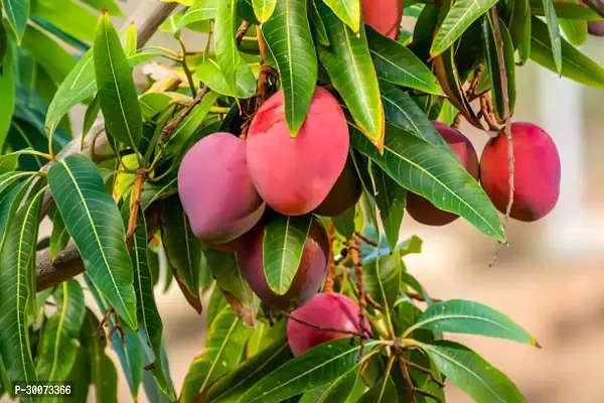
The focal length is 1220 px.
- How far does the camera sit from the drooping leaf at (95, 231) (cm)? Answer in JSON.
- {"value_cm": 105.9}
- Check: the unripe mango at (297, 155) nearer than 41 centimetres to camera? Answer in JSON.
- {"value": false}
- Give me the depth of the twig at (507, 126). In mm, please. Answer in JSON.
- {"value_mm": 1097}
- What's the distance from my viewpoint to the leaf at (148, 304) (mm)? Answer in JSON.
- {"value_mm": 1132}
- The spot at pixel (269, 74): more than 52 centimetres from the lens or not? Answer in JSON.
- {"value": true}
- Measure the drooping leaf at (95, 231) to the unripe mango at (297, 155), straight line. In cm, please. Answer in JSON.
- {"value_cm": 19.2}
